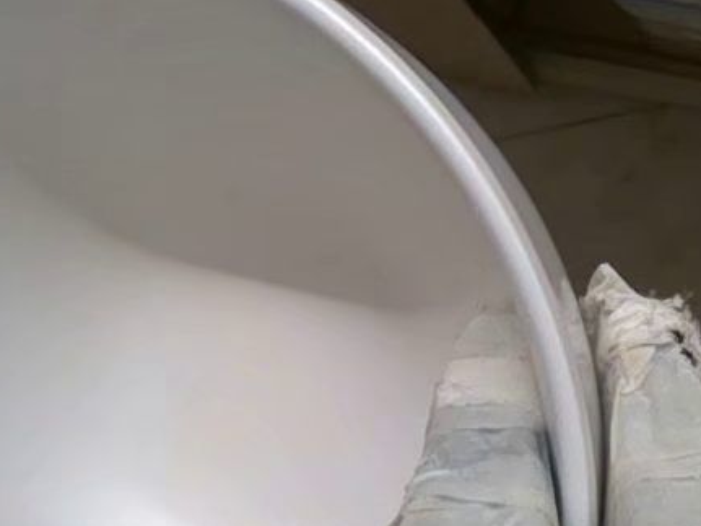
[INFO] estimated depth of pixel x=259, y=448: 17.1 cm.
[INFO] camera depth of the dish at pixel x=54, y=443: 17.0 cm.
[INFO] pixel x=239, y=425 range from camera: 17.2 cm.
